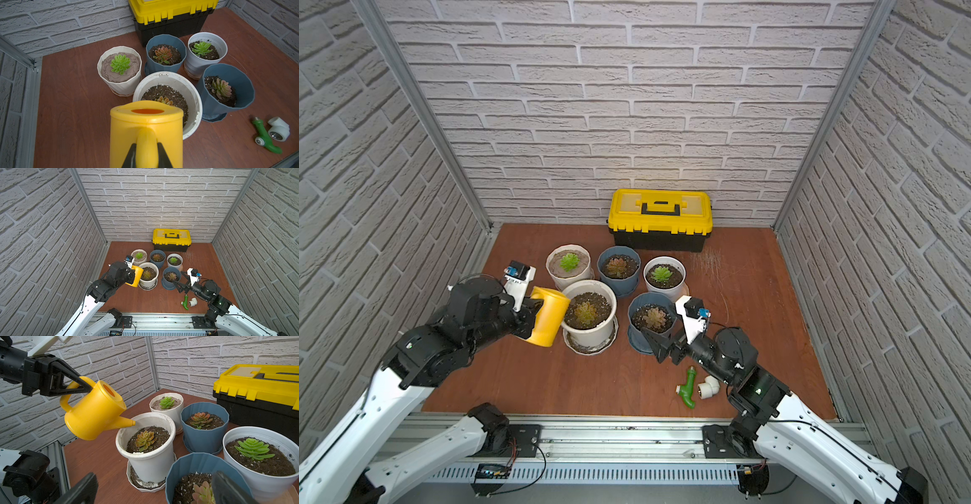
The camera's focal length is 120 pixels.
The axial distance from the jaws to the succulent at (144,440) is 0.213 m.
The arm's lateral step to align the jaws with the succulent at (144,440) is 0.032 m to the left.
